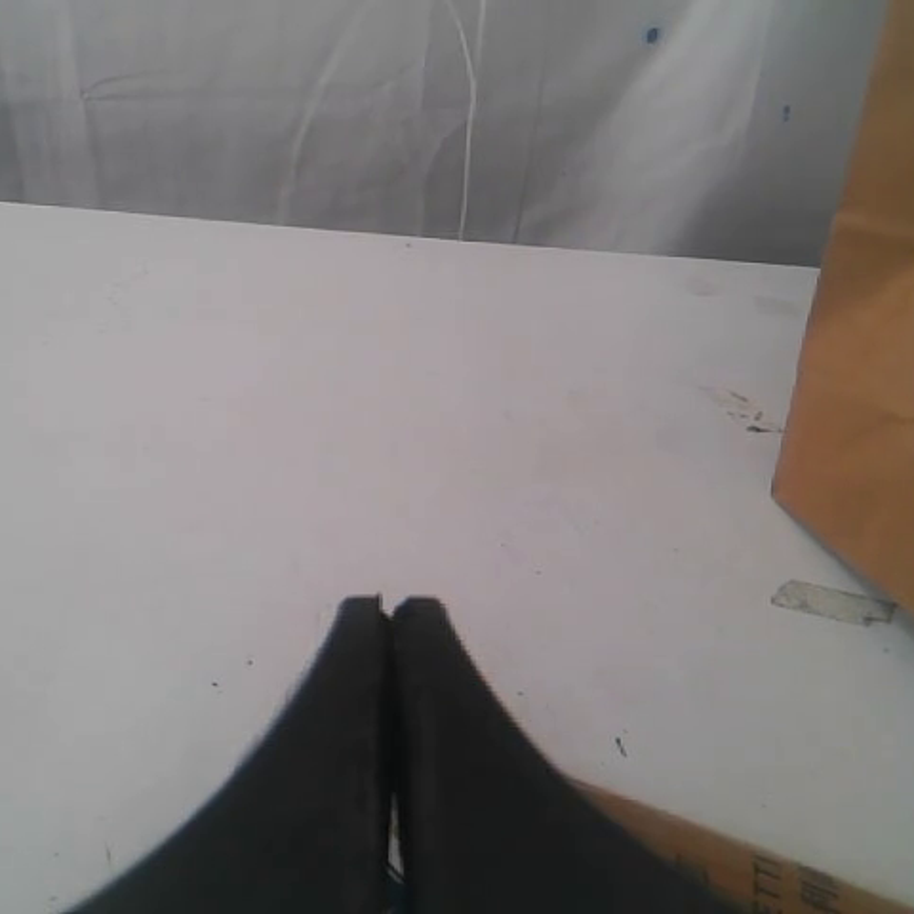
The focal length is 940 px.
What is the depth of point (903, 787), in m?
0.322
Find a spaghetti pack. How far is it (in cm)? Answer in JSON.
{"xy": [722, 867], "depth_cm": 26.2}
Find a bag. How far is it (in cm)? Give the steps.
Pixel: (905, 343)
Edge pixels: (880, 39), (880, 589)
Span in pixels = 589 - 39 = 550 px
Physical span ≈ 22.7 cm
Depth = focal length × physical span / span in pixels = 940 × 22.7 / 550 = 38.8 cm
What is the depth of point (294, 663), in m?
0.344
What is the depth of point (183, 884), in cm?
6.2
